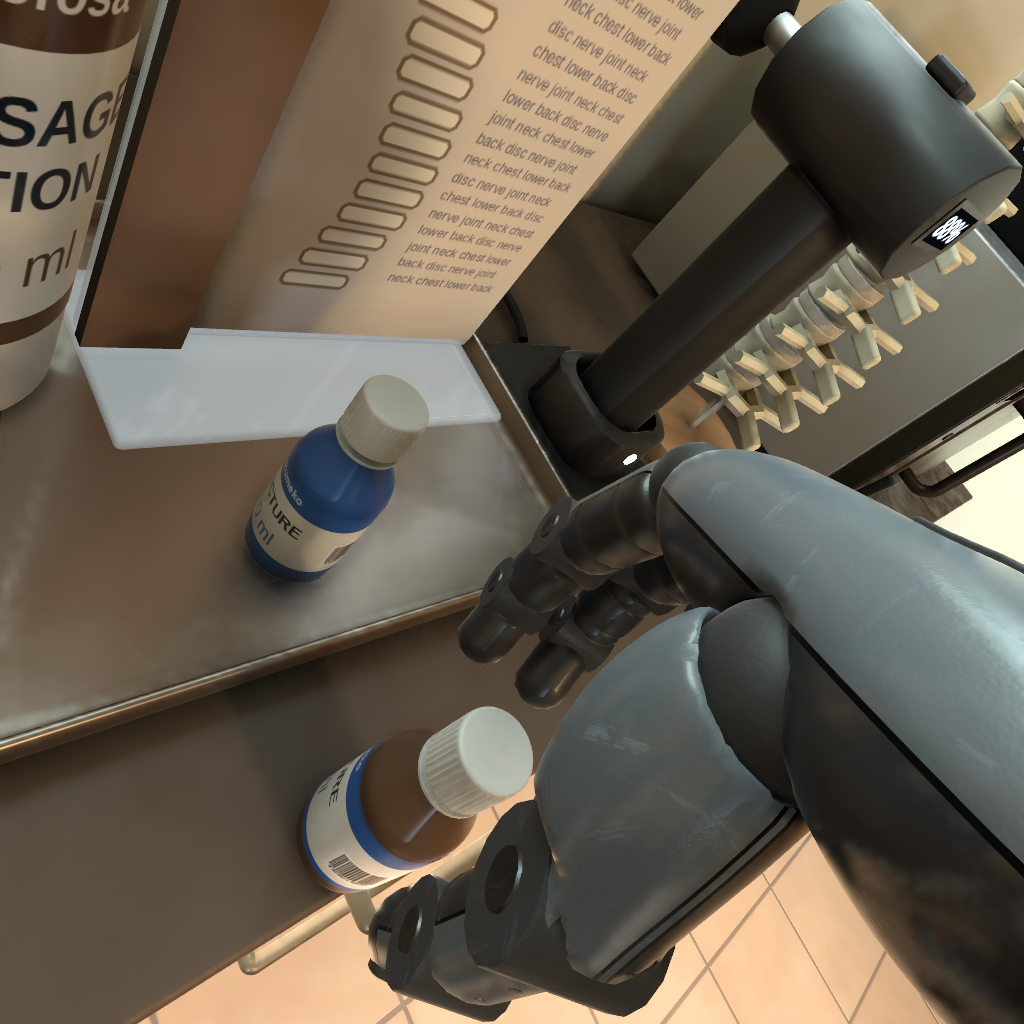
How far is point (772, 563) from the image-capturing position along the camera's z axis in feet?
0.292

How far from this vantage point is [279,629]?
0.245 m

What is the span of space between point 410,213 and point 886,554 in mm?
248

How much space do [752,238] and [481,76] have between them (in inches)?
5.54

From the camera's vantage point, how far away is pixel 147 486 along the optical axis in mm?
245

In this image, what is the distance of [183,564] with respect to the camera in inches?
9.34

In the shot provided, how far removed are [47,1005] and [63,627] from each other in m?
0.093

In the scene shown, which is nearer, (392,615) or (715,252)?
(392,615)

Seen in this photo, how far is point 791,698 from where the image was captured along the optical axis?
7.5cm

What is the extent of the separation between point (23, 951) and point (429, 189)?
262mm

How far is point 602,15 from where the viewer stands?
0.242 meters

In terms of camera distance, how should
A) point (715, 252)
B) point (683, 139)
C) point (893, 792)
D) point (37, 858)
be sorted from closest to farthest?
point (893, 792)
point (37, 858)
point (715, 252)
point (683, 139)

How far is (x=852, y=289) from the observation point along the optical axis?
401mm

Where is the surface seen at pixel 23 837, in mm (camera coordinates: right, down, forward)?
(-121, 81, 178)

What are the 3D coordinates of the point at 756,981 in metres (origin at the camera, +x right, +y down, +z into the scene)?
(0.502, 0.964, 1.475)

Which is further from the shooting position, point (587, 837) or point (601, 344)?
point (601, 344)

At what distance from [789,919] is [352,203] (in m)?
1.845

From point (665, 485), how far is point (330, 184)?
0.185 meters

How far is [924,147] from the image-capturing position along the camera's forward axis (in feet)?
0.868

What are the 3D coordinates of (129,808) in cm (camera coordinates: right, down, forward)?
(-10.4, 8.0, 19.5)

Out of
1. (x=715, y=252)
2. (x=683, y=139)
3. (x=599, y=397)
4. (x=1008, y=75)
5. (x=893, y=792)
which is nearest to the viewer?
(x=893, y=792)

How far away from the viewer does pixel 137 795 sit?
19.7 cm

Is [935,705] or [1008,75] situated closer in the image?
[935,705]
